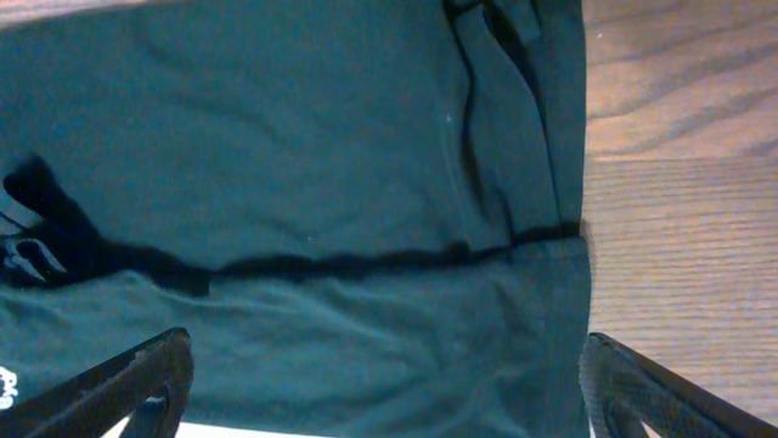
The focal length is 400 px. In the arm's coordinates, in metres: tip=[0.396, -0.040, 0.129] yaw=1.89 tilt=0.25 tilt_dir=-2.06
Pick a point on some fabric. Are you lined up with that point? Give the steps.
Fabric: pixel (309, 156)
Going straight down, the gripper lands at: (428, 219)
Error right in the image ≈ -0.071 m
Error up in the image ≈ 0.035 m
Image right, in the arm's axes = (cos(yaw), sin(yaw)) = (cos(1.89), sin(1.89)) = (-0.314, 0.949)
Image up, in the arm's axes = (-sin(yaw), cos(yaw)) = (-0.949, -0.314)
Move = error right · image right + error up · image up = -0.071 · (-0.314, 0.949) + 0.035 · (-0.949, -0.314) = (-0.011, -0.078) m
New position = tip + move = (0.396, -0.040) + (-0.011, -0.078) = (0.385, -0.118) m
Length of the move = √((-0.011)² + (-0.078)²) = 0.079 m
Lined up (within 0.02 m)? 0.079 ≥ 0.02, so no
